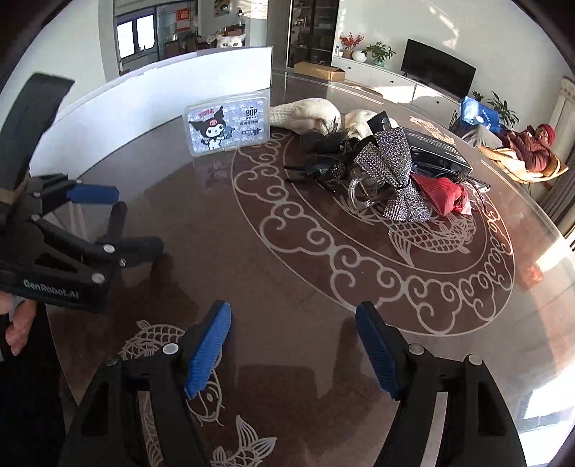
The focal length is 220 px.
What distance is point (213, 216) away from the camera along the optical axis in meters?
0.171

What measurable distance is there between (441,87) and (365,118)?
2.852m

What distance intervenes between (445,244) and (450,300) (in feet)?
0.192

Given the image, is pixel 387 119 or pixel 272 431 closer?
pixel 272 431

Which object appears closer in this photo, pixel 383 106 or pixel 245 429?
pixel 245 429

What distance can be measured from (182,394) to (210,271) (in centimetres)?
9.6

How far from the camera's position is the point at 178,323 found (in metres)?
0.120

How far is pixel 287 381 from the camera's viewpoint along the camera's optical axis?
0.107 m

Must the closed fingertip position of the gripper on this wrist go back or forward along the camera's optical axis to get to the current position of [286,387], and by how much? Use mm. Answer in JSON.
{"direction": "back", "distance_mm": 25}

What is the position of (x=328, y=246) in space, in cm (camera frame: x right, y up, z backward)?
(2.7, 0.0, -16.0)

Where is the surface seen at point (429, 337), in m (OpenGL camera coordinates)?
(0.095, -0.063, -0.122)

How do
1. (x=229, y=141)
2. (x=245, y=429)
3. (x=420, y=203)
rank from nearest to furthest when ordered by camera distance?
(x=245, y=429) < (x=420, y=203) < (x=229, y=141)

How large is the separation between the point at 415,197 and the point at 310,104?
156 mm

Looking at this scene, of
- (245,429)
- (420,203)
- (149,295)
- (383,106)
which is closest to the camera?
(245,429)

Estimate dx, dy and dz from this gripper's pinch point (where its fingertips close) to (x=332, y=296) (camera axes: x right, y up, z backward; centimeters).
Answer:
(2.6, 0.4, -0.9)

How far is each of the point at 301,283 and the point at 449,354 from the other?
0.399 feet

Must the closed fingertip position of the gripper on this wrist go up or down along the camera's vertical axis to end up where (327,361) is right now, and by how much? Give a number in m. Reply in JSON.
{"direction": "down", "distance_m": 0.030}

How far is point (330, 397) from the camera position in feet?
0.333

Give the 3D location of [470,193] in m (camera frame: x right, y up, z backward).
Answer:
(0.249, 0.073, -0.228)

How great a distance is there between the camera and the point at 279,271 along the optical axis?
0.481ft

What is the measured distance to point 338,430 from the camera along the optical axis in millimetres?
89

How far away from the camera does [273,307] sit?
5.19 inches

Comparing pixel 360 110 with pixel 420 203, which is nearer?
pixel 420 203

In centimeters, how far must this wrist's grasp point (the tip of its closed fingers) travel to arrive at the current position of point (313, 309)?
1.4

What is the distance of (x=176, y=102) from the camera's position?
27.7 centimetres

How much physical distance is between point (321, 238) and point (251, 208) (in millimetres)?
62

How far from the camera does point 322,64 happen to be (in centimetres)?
224.4
